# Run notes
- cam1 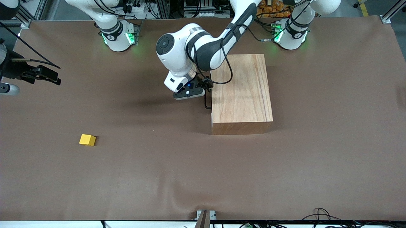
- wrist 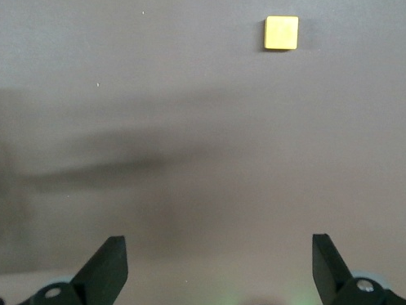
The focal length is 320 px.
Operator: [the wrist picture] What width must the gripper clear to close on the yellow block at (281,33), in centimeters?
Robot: 5.6 cm.
